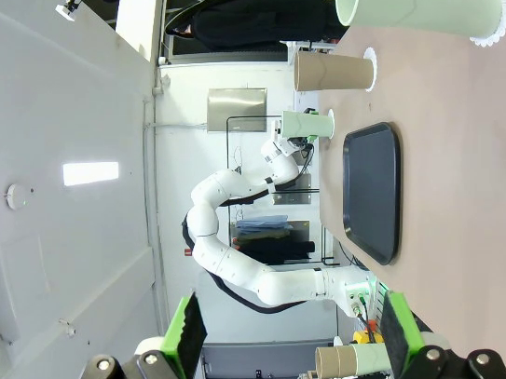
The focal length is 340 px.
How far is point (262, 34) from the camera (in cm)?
230.4
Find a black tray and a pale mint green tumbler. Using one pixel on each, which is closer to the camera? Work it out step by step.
Black tray: pixel (371, 149), depth: about 67.1 cm
Pale mint green tumbler: pixel (462, 5), depth: about 24.5 cm
Comparison: 24.5 < 67.1
Answer: pale mint green tumbler
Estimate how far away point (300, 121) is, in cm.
100.7
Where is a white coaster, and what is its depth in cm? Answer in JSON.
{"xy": [503, 25], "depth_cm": 25.2}
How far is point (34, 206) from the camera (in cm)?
172.6
